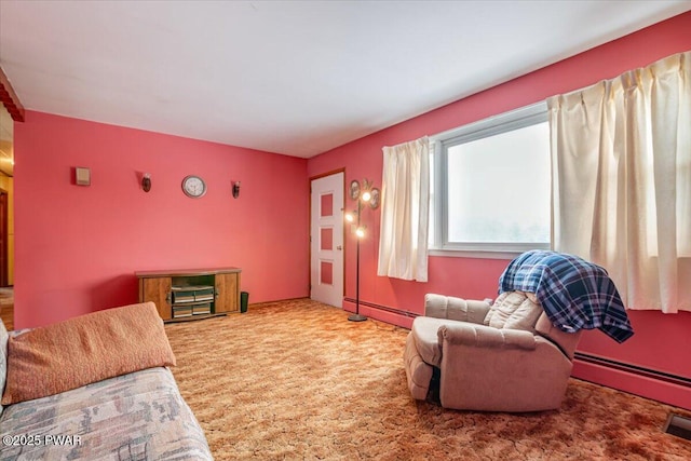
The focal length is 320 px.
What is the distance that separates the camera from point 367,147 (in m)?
4.46

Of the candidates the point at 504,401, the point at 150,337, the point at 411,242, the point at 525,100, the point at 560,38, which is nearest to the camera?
the point at 150,337

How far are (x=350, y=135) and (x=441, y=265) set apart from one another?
2.21 m

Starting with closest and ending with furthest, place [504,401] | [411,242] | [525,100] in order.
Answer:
[504,401] → [525,100] → [411,242]

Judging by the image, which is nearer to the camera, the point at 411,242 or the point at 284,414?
the point at 284,414

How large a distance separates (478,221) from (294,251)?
323 cm

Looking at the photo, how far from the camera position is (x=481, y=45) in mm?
2367

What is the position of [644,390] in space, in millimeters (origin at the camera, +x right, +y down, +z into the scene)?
(1988, 1064, 2145)

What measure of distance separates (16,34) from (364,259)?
3.82m

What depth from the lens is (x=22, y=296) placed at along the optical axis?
3510mm

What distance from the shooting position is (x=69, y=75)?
2816mm

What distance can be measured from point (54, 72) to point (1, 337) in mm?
2560

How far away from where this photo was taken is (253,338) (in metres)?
3.39

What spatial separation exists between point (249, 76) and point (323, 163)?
8.39ft

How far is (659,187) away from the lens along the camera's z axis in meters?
2.03

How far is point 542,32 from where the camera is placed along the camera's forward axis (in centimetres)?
222

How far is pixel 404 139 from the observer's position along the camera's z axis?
12.8ft

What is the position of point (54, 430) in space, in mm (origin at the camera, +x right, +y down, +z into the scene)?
(-918, 630, 1016)

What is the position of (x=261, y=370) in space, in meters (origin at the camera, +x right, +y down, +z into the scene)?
(-0.67, 1.12, 2.58)

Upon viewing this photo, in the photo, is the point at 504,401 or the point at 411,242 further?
the point at 411,242

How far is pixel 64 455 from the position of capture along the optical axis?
0.88 m

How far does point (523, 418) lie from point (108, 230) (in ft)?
15.3
